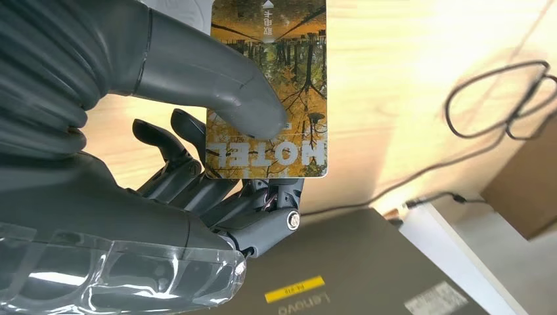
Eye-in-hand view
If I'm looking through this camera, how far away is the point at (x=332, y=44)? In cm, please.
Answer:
25.4
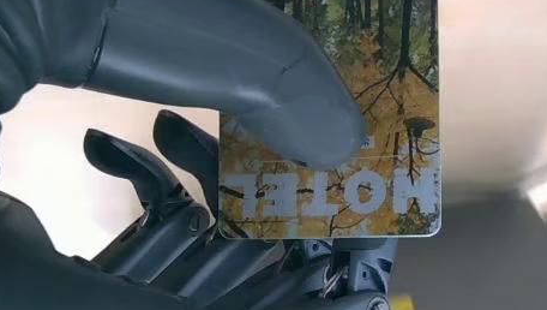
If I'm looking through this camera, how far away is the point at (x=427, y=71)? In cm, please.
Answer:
12.8
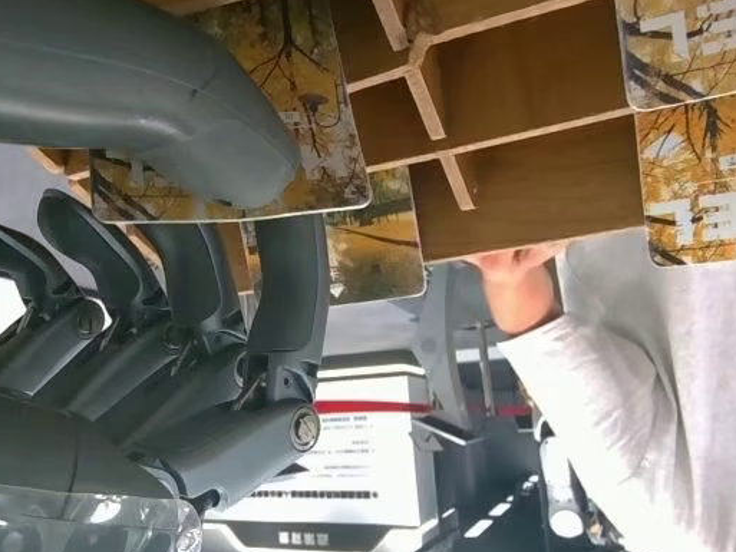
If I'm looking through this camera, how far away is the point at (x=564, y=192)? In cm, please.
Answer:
16.6
